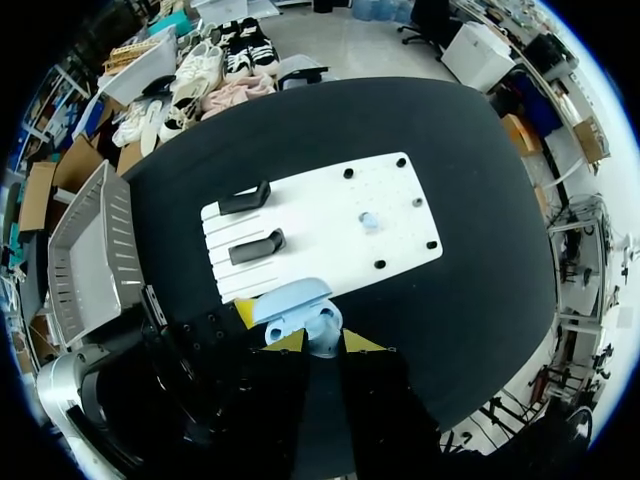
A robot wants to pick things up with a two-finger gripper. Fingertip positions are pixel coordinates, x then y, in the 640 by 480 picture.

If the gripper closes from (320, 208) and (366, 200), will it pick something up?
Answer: No

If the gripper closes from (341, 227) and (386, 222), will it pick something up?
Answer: Yes

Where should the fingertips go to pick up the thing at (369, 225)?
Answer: [[355, 211], [374, 237]]

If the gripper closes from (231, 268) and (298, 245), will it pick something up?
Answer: No

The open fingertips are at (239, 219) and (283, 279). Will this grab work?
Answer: No

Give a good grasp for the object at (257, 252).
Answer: [[226, 258], [297, 238]]

